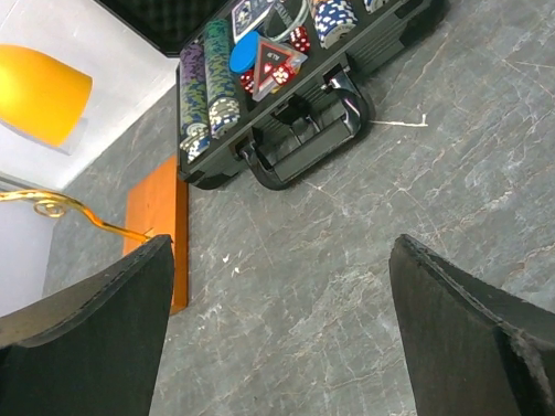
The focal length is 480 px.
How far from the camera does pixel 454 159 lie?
363 mm

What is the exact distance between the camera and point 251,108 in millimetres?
496

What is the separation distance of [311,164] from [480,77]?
0.541ft

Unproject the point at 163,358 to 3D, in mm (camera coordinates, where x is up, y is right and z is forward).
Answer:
(-168, -127, 545)

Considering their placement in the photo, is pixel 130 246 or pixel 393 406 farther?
pixel 130 246

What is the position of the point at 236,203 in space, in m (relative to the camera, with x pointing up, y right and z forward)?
(0.005, -0.046, 0.542)

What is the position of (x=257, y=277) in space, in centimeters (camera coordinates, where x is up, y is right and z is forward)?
(-6.9, -1.9, 47.8)

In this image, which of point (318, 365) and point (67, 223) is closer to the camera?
point (318, 365)

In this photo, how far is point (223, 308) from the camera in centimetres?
50.0

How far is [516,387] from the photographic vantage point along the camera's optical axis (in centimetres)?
6.8

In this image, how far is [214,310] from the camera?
0.51 meters

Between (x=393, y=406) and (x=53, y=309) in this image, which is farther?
(x=393, y=406)

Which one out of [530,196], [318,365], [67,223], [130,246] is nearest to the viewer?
[530,196]

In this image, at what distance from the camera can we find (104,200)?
0.81 meters

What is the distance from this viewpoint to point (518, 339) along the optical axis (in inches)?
2.77

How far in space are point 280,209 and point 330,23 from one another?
18.4 cm

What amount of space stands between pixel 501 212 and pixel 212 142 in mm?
305

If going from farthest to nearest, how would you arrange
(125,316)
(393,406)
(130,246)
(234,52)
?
(130,246) → (234,52) → (393,406) → (125,316)

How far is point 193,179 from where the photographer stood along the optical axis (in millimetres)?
540

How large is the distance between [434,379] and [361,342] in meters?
0.27

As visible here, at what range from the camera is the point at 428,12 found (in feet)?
1.29

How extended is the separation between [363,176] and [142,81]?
20.33 inches
